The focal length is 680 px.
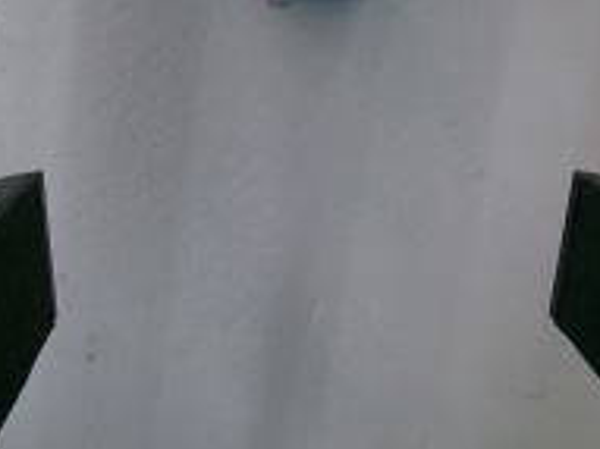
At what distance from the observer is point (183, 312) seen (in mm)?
244

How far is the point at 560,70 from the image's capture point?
0.228m

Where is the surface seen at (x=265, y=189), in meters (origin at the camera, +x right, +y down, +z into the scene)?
(-0.012, -0.012, 0.236)

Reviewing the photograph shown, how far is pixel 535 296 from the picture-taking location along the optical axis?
0.241 meters

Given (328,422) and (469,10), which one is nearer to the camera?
(469,10)

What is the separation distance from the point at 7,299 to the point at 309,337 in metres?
0.165

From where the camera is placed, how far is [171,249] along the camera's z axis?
240 mm

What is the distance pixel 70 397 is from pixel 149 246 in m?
0.066

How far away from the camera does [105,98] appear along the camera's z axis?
232mm

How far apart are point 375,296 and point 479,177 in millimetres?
54

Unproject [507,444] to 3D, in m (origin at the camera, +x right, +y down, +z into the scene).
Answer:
(0.073, 0.078, 0.250)

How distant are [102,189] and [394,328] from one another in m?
0.114

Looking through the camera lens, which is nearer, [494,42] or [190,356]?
[494,42]

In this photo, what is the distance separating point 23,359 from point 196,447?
17.2 cm

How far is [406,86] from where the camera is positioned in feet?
0.753

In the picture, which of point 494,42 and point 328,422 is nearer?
point 494,42

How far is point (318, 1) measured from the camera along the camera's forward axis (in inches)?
8.87

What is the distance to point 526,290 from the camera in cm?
24.1

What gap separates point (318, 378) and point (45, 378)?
0.332 ft

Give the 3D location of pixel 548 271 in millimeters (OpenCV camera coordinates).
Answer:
(84, 16, 240)

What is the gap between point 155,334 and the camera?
24.5 centimetres
